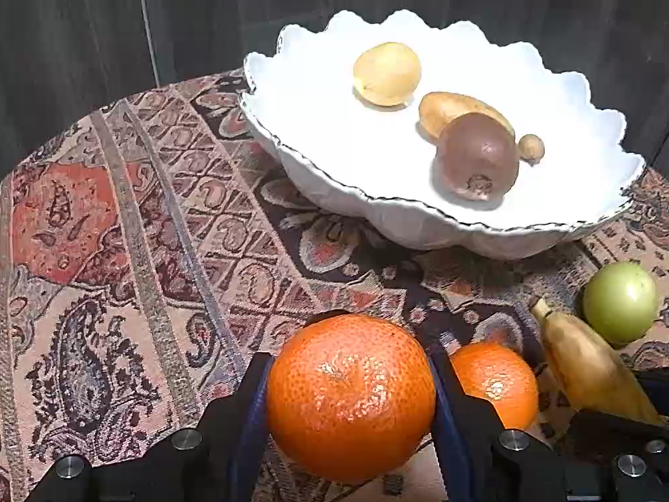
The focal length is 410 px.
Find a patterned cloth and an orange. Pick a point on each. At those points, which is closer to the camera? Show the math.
Patterned cloth: pixel (115, 285), depth ≈ 20.9 cm
Orange: pixel (352, 390), depth ≈ 9.1 cm
Compare the depths: 9.1 < 20.9
Closer: orange
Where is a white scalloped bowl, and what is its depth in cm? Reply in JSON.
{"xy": [359, 159], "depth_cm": 28.9}
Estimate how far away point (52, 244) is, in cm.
22.2
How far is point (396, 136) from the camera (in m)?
0.309
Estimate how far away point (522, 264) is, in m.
0.242
